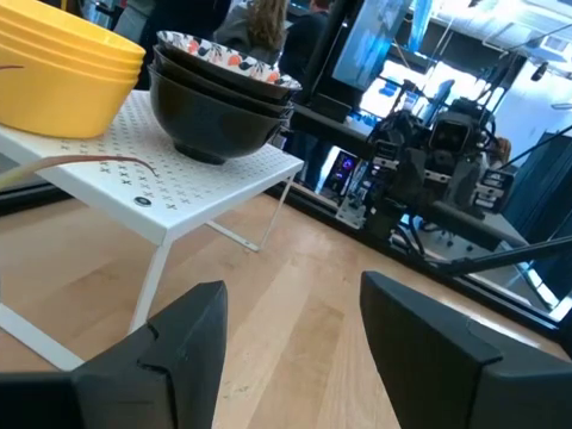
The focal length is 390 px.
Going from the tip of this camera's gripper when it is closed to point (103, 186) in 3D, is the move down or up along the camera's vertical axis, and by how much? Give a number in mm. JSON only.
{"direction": "up", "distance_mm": 35}

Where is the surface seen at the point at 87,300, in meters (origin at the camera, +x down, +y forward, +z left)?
(0.072, 0.306, 0.165)

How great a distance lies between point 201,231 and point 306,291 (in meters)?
0.156

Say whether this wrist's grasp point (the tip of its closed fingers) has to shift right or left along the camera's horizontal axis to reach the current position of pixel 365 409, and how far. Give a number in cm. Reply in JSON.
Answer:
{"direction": "right", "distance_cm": 6.7}

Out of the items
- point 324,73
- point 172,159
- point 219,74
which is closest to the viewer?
point 219,74

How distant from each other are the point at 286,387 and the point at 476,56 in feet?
12.596

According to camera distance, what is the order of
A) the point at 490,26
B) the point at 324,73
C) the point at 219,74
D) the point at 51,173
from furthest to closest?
the point at 490,26 > the point at 324,73 > the point at 219,74 > the point at 51,173

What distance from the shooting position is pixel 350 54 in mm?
1162

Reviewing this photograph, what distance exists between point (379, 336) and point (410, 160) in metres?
0.493

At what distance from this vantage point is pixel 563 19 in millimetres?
3432

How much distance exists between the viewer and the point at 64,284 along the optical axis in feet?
1.020

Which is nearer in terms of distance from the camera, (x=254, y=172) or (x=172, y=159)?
(x=172, y=159)

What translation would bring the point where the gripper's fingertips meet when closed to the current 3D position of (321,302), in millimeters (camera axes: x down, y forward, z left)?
(85, 360, -40)

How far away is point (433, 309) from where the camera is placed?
0.081 m

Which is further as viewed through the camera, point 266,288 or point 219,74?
point 266,288

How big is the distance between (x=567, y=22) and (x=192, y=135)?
4.262 m

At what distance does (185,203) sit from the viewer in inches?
8.75

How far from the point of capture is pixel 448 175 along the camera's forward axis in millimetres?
542

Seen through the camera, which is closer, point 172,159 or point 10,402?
point 10,402

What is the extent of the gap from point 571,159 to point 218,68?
12.137ft

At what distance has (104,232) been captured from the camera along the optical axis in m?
0.402

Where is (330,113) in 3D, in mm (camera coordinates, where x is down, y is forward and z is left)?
(-307, 1194, -134)

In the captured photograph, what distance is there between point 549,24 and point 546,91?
578 millimetres

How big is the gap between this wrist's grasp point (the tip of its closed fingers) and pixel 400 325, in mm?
35

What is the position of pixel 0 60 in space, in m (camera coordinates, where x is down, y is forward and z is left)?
(-0.080, 0.186, 0.147)

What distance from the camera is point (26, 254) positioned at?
0.321m

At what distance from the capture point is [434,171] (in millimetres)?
552
